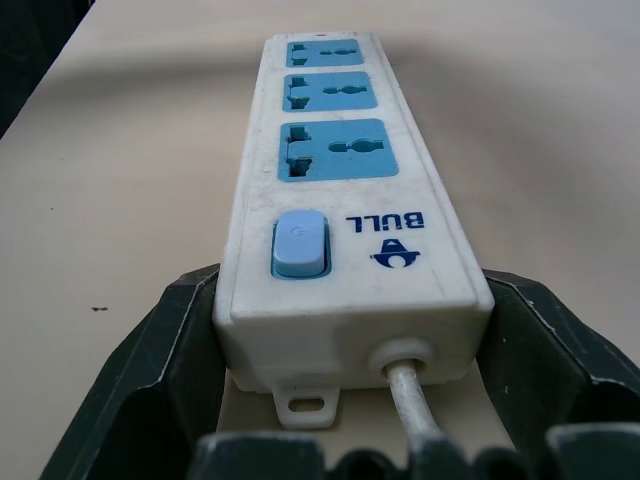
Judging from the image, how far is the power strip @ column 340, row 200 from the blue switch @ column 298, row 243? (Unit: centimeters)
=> Roughly 2.1 centimeters
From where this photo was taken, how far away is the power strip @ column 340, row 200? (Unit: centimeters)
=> Roughly 9.6 centimeters
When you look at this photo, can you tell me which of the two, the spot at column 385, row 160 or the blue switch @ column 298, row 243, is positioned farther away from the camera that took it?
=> The spot at column 385, row 160
